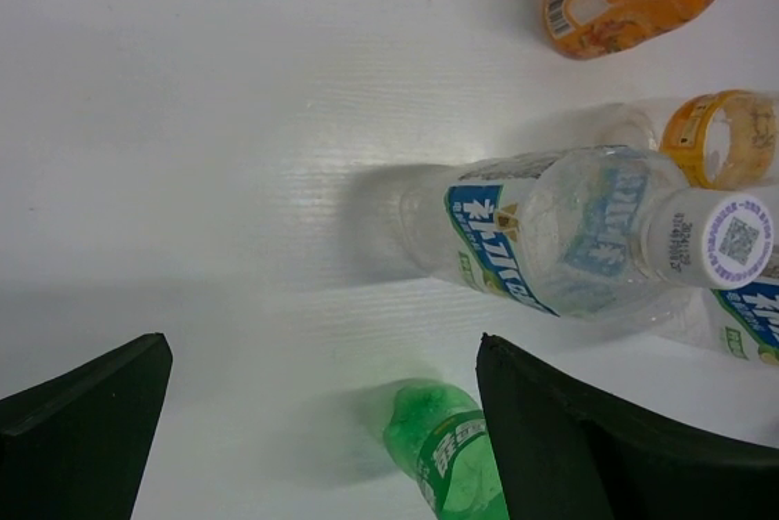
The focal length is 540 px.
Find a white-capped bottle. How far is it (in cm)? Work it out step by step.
Position in the image: (595, 234)
Edge pixels: (571, 316), (596, 149)
Size in the image = √((596 - 571)² + (316 - 149)²) = 169 px
Real size ≈ 6.4 cm
Depth = focal length · real size / size in the image = 540 · 6.4 / 169 = 20.4 cm
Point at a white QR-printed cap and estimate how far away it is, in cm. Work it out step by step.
Position in the image: (706, 237)
Edge pixels: (703, 286), (712, 191)
Size in the image = √((712 - 703)² + (286 - 191)²) = 95 px
Real size ≈ 2.8 cm
Depth = focal length · real size / size in the image = 540 · 2.8 / 95 = 15.9 cm
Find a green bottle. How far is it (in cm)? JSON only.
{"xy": [437, 439], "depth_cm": 28.3}
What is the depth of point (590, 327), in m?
0.387
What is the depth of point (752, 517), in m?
0.052
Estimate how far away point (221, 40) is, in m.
0.294
